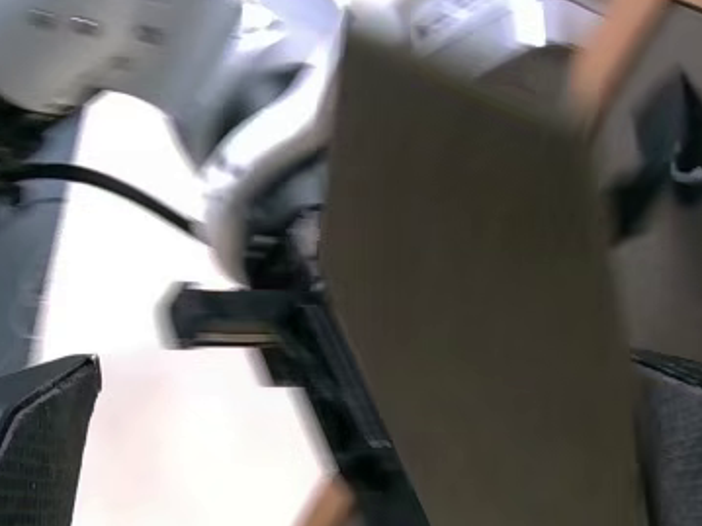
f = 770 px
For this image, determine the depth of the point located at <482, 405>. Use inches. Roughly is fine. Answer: 4 in
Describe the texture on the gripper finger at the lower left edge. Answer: It has a fine, grid-like woven texture.
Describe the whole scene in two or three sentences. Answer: A large, flat brown panel fills much of the middle and right of the view, next to a black mechanical part and a white, curved piece of equipment. A bright white surface lies to the left with a black cable running above it, and dark gripper fingers show at the left and right edges. Much of the picture is blurry.
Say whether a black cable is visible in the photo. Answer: Yes, a black cable is visible on the left side.
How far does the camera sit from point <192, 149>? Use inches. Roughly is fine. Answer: 9 in
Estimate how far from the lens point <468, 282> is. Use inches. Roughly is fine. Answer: 3 in
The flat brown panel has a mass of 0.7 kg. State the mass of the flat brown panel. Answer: 0.7 kg
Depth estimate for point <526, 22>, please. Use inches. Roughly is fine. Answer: 6 in
